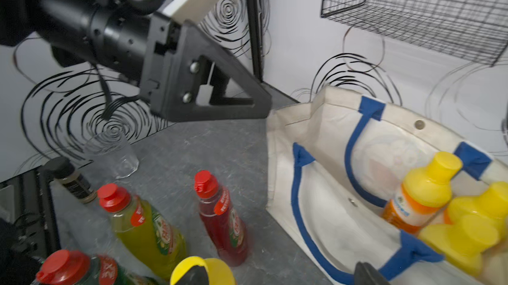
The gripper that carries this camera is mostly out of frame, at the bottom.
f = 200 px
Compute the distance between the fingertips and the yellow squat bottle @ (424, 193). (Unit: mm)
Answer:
235 millimetres
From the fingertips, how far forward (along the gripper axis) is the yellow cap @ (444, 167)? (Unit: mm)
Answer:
137 millimetres
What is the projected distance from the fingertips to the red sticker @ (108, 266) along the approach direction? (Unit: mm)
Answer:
92 millimetres
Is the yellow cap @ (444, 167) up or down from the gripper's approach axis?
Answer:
Down
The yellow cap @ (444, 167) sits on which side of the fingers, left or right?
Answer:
Right
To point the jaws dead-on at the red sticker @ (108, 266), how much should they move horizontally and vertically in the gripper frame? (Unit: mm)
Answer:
200 millimetres to the left, 120 millimetres down
